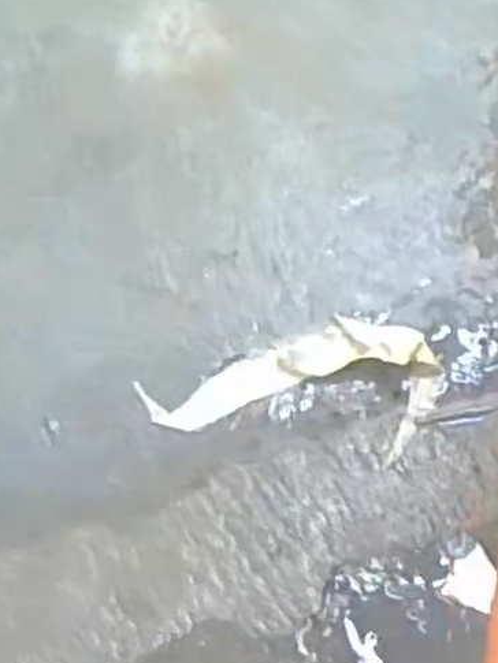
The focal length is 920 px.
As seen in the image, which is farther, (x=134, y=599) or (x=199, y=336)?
(x=199, y=336)

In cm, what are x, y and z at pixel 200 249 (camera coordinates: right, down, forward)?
(-4.5, -7.5, 87.4)

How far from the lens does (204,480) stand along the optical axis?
750mm

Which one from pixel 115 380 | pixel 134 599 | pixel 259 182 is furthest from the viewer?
pixel 259 182

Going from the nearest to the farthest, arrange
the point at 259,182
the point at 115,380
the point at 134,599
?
the point at 134,599
the point at 115,380
the point at 259,182

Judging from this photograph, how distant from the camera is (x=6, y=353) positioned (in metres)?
0.842

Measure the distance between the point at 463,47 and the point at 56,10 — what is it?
417 mm

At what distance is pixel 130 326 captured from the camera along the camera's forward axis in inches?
32.53

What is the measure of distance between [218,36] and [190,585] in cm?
57.5

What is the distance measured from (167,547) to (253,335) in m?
0.203

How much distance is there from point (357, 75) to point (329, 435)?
15.98 inches

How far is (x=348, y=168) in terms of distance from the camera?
0.910 meters

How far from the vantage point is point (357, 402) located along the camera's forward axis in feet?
2.519

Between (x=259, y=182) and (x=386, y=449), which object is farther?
(x=259, y=182)

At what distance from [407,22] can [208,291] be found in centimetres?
37.8

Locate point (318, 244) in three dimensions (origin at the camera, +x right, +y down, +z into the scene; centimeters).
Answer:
(6.5, -8.1, 86.9)

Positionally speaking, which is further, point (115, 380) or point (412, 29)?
point (412, 29)

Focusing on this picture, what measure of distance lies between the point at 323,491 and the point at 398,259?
0.796 feet

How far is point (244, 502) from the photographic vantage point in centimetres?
73.9

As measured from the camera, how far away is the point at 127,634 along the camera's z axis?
70.0cm

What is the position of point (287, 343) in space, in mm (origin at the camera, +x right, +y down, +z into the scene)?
(34, 11, 808)

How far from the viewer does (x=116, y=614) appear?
2.319 feet

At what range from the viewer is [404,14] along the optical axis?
3.251 feet
